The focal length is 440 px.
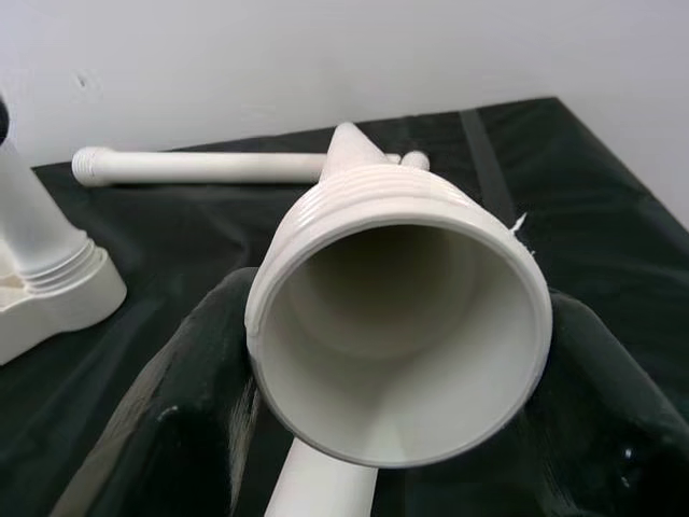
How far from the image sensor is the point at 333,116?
498mm

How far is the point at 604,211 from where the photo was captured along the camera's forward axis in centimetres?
31.3

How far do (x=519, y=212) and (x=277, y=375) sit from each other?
11.98 inches

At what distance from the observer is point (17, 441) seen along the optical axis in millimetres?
232

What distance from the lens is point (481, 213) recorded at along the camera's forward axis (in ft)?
0.212

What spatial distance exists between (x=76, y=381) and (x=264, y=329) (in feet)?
0.839

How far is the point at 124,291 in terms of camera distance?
1.039 feet

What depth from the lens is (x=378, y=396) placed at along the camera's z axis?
0.287 feet

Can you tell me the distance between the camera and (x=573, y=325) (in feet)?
0.225

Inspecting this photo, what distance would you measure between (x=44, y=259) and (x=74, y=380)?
0.258ft

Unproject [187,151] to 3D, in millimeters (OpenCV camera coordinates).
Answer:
(-193, -125, 537)

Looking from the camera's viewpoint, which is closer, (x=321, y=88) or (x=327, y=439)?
(x=327, y=439)

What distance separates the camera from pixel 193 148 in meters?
0.541

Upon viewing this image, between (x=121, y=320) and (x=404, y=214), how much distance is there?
0.968ft

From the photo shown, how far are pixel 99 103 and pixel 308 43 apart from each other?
27.1 cm

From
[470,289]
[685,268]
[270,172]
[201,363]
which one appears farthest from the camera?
[270,172]

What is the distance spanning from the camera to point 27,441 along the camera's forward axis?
0.759ft

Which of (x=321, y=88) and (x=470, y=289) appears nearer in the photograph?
(x=470, y=289)

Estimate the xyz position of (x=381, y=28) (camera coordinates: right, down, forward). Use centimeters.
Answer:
(3.8, -22.8, 44.1)

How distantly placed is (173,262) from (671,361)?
0.320m

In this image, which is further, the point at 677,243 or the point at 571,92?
the point at 571,92

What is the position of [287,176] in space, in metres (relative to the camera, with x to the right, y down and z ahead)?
(-0.053, -0.073, 0.414)

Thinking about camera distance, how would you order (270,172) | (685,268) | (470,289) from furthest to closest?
1. (270,172)
2. (685,268)
3. (470,289)
